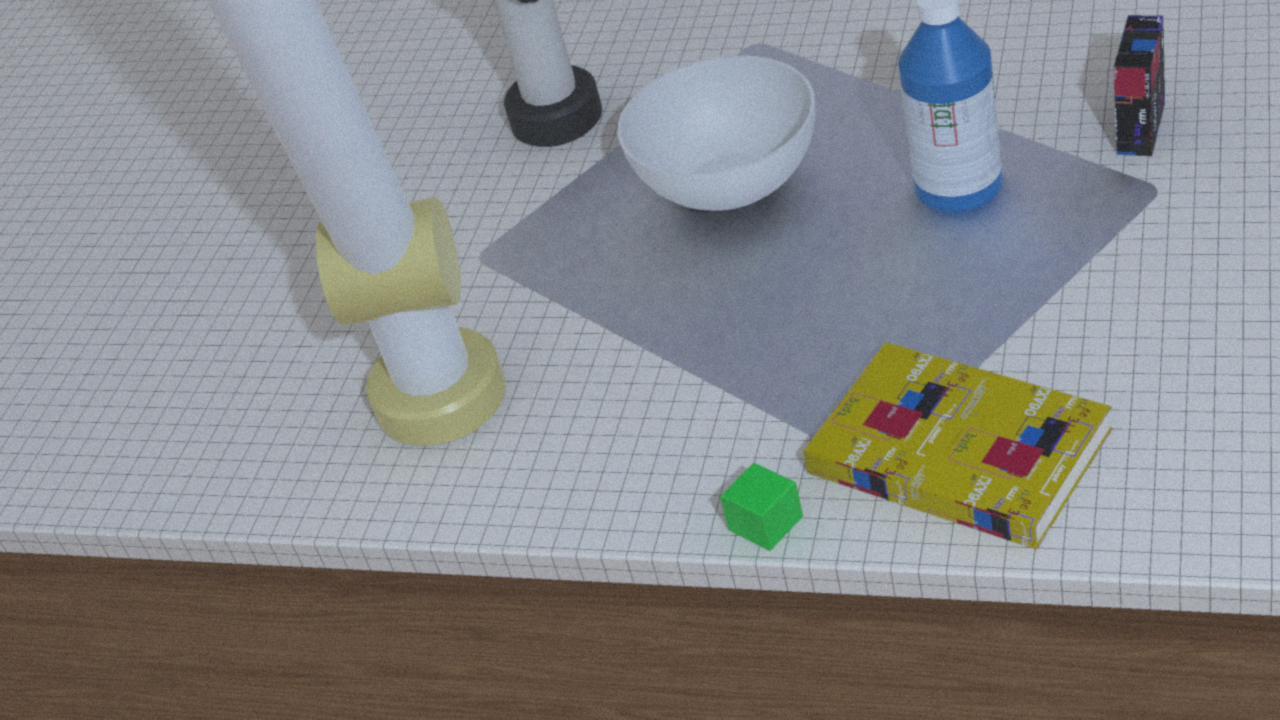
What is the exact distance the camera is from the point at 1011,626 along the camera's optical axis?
196.3 cm

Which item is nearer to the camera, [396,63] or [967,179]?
[967,179]

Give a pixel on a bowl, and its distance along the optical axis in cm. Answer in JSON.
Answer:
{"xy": [719, 130], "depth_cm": 160.2}

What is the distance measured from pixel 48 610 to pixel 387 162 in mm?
1221

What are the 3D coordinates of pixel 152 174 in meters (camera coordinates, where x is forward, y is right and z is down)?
(1.759, -0.454, -0.173)

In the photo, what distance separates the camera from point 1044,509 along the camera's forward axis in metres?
1.214

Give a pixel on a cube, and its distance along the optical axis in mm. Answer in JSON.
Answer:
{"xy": [761, 506], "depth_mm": 1247}

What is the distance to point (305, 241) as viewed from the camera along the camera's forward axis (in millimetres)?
1632

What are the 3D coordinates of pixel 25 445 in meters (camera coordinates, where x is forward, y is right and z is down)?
(1.506, -0.490, 0.068)

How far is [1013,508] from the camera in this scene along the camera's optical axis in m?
1.220

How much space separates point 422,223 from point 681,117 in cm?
35.7

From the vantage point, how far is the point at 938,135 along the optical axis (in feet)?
4.715

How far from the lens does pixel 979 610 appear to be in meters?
1.987

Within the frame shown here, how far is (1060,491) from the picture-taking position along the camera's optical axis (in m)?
1.233

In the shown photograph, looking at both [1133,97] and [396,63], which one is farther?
[396,63]

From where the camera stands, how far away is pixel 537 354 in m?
1.461

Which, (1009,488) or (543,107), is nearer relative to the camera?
(1009,488)

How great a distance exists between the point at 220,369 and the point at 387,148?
294 mm

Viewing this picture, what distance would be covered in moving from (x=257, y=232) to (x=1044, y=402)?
0.730 m
